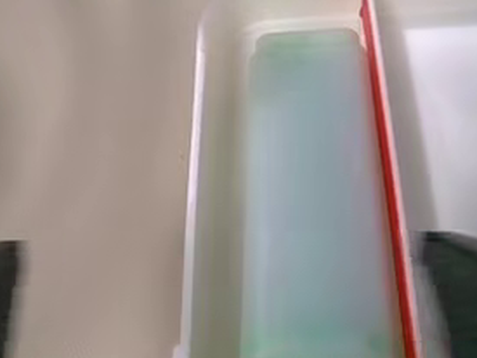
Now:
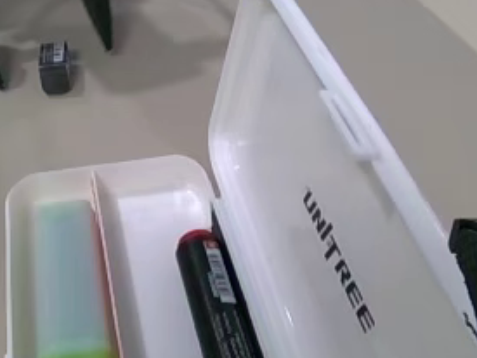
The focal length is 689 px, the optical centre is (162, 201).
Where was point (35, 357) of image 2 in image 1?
[235, 342]
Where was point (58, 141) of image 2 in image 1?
out of view
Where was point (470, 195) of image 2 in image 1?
out of view
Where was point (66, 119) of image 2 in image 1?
out of view
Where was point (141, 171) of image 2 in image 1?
out of view
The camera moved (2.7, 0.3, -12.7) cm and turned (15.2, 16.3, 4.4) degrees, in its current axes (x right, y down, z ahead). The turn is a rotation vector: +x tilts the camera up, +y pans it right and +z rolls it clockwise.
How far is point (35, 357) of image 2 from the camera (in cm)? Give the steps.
Same point in image 1: (235, 342)
Lens distortion: small
Corrected for the turn = (235, 342) rotated by (-15.2, -16.3, -4.4) degrees = (53, 553)
Shift in y = 553 − 357 = 196 px
Pixels from centre = 553 − 201 = 352 px
Depth = (focal length × move down − pixels from centre × move ahead) / shift = (689 × 0.3 − 352 × (-12.7)) / 196 = (206.7 − (-4470.4)) / 196 = 4677.1 / 196 = 23.9 cm
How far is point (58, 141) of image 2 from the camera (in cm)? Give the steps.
Same point in image 1: out of view, so can't triangulate
Estimated depth ≈ 33.1 cm
